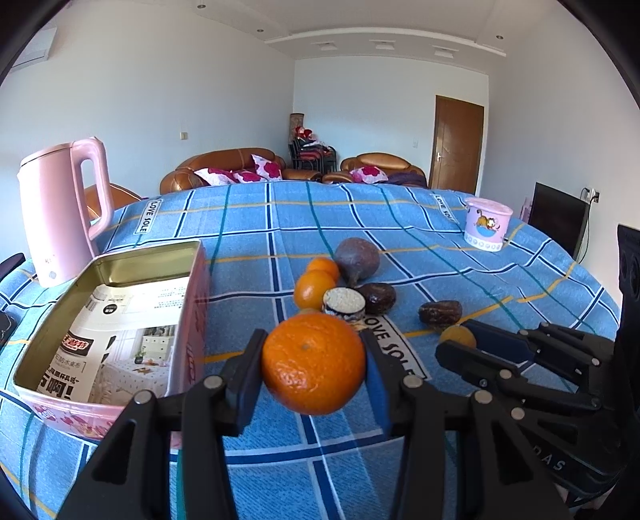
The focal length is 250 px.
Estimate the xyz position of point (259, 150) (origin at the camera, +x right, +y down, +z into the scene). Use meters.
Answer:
(-0.762, -1.749, 3.107)

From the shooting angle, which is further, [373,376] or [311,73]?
[311,73]

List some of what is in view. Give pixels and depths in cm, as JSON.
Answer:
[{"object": "open tin", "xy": [192, 304], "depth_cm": 16.3}]

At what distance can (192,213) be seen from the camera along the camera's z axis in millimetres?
388

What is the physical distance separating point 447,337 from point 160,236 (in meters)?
0.409

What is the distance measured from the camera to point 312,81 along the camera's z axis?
352.5 centimetres

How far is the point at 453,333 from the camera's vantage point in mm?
133

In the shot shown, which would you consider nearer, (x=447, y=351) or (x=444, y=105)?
(x=447, y=351)

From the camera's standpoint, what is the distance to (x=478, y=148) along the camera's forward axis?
3.095 m

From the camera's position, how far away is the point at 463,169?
11.106 feet

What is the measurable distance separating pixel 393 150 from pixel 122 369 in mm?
4427

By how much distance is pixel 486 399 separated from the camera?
6.1cm

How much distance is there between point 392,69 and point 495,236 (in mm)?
4456

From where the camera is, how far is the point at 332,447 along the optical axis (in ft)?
0.362

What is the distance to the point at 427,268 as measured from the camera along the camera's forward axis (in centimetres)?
29.2

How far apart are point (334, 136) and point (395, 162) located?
1259 mm

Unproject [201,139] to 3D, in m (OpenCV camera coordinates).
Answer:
(-1.342, -1.610, 2.388)
